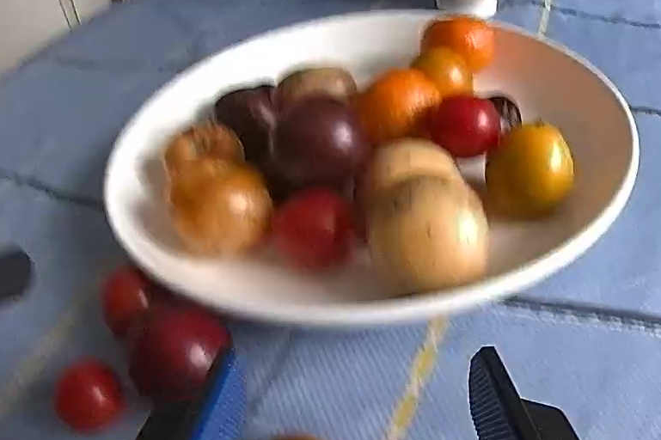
Is the dark brown wrinkled fruit at (321, 146) more than 1.8 centimetres in width? True or false?
true
Estimate the camera's range to the white plate. I need it in cm.
27.2
The tomato at (311, 227) is how far from the camera (cm)?
19.7
